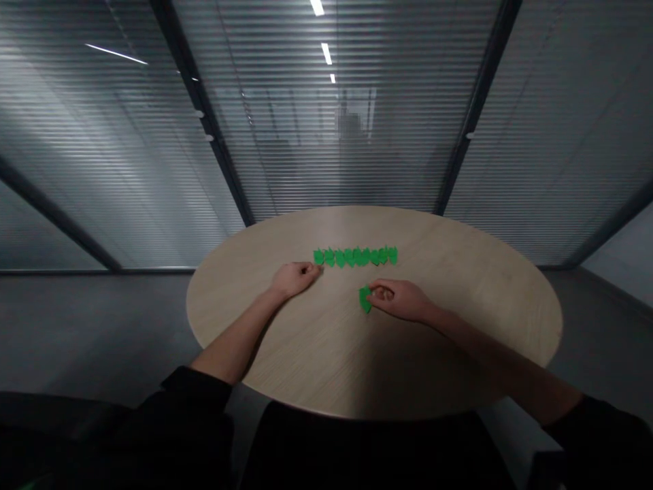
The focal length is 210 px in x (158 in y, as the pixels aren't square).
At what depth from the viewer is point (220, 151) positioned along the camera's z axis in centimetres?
102.8

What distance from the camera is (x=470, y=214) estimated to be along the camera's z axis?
1.149 m

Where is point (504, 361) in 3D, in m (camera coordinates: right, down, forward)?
(0.244, 0.212, 0.270)

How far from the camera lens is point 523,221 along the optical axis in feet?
3.990

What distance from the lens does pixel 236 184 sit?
115.4cm

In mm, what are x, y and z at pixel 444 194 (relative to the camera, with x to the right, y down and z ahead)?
(643, -365, 1101)

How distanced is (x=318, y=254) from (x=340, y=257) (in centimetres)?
5.8

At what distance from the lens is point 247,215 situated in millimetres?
1268

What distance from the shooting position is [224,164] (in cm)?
106.2

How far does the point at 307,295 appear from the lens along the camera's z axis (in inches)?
17.35

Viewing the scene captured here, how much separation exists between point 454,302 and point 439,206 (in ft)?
3.210

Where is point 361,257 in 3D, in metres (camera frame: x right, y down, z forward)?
(0.094, 0.045, 0.548)

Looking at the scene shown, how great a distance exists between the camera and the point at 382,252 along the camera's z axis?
1.826ft

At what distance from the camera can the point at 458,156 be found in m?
0.953

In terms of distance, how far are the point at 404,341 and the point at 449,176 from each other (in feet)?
3.634
